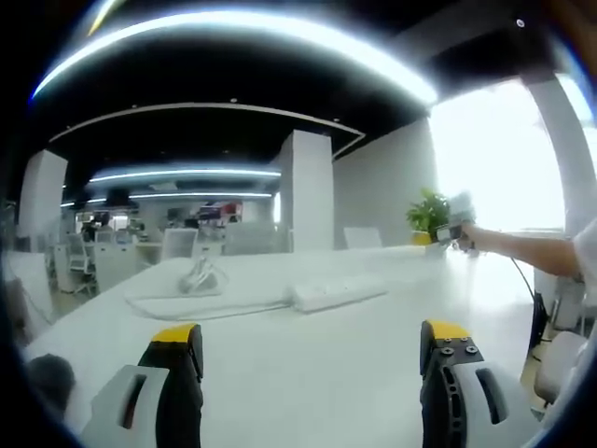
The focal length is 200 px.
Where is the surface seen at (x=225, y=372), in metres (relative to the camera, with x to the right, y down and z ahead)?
(-0.074, 0.132, 0.138)

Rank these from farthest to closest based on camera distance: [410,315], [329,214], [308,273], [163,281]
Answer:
[329,214]
[308,273]
[163,281]
[410,315]

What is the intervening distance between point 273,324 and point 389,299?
8.24 inches

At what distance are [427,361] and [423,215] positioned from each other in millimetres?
1047

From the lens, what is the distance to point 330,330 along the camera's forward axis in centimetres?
23.2

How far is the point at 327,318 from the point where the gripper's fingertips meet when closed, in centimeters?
16.6

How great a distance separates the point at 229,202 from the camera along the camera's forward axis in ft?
14.66

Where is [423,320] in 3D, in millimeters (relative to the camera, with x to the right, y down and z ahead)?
(168, 129, 225)

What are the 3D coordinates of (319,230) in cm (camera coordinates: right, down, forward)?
(23.0, -0.1, 316.0)

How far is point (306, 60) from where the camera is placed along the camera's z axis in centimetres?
154.3

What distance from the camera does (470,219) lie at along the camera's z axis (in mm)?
351

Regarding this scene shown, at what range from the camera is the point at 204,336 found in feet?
0.64

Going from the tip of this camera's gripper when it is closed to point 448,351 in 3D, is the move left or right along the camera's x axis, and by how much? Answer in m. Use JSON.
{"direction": "right", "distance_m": 0.066}

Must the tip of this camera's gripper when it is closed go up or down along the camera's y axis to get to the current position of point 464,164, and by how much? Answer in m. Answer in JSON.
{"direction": "up", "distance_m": 0.667}

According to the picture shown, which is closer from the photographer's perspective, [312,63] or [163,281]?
[163,281]

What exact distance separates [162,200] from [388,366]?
5.15 metres

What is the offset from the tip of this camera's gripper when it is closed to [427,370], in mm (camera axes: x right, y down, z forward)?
(59, 14, -63)

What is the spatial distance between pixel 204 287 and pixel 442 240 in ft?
1.76

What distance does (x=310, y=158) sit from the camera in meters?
3.10

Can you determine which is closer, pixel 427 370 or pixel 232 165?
pixel 427 370

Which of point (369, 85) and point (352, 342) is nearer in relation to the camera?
point (352, 342)

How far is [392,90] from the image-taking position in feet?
5.71

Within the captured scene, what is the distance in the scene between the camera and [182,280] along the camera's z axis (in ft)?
1.19

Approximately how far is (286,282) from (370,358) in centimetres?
29.1

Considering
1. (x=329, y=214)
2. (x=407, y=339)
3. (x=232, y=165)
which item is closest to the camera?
(x=407, y=339)

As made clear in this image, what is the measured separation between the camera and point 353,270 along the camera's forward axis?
565mm

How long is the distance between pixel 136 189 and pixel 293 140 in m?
4.07
